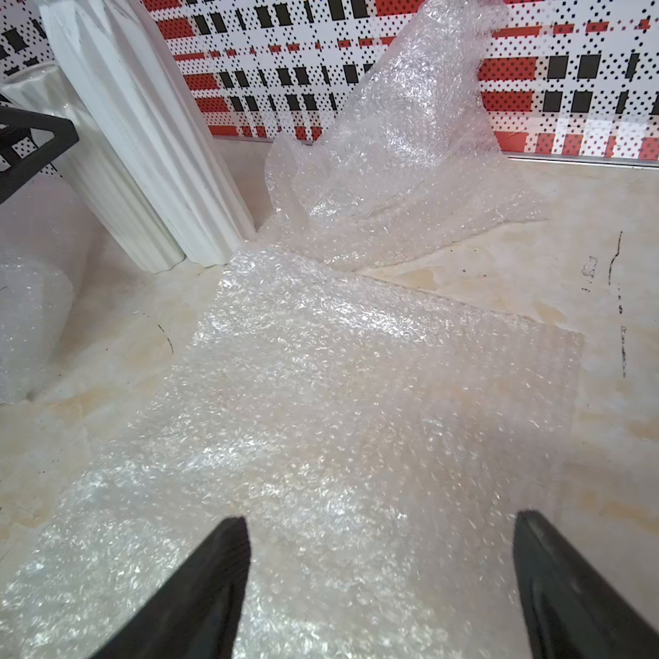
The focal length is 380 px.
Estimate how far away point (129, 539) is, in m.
0.26
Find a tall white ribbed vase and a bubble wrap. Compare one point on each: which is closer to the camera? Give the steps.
Tall white ribbed vase: at (115, 59), depth ≈ 27.7 cm
Bubble wrap: at (404, 179), depth ≈ 42.5 cm
Depths: 27.7 < 42.5
Answer: tall white ribbed vase
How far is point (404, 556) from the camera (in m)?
0.22
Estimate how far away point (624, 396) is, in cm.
25.4
